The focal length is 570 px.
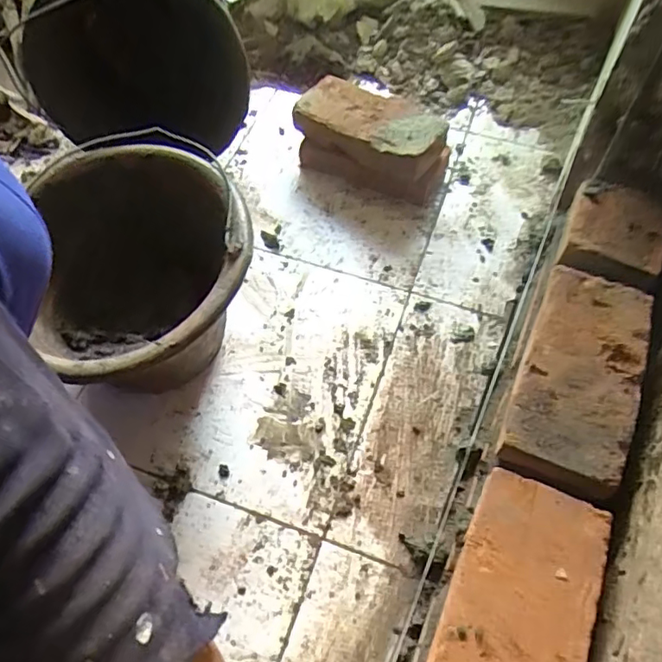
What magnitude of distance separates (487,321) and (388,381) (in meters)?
0.143

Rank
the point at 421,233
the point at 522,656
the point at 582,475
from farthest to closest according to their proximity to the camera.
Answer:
1. the point at 421,233
2. the point at 582,475
3. the point at 522,656

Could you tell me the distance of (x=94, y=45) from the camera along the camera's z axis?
0.698 m

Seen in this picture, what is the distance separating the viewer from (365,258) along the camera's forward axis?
710mm

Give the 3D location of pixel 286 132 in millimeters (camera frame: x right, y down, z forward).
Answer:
(-64, -286, 822)

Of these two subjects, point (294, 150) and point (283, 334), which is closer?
point (283, 334)

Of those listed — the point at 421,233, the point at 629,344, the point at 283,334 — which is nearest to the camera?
the point at 629,344

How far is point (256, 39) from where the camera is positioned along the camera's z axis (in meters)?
0.944

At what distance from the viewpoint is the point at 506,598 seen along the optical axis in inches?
15.29

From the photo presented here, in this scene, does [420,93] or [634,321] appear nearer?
[634,321]

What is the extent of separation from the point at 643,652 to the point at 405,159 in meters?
0.563

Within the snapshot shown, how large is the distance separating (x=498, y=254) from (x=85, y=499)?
1.963ft

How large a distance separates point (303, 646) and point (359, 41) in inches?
32.33

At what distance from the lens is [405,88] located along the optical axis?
2.945ft

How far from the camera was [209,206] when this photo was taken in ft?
1.869

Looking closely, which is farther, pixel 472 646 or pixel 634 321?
pixel 634 321

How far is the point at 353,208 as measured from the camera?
751 millimetres

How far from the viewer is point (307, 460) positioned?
577 mm

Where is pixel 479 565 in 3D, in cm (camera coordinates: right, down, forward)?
(10.4, 16.5, 40.0)

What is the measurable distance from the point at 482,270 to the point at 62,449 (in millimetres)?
566

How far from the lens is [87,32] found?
0.684m

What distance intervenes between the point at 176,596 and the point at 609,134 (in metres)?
0.624

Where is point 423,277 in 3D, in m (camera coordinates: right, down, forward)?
(0.112, -0.065, 0.692)
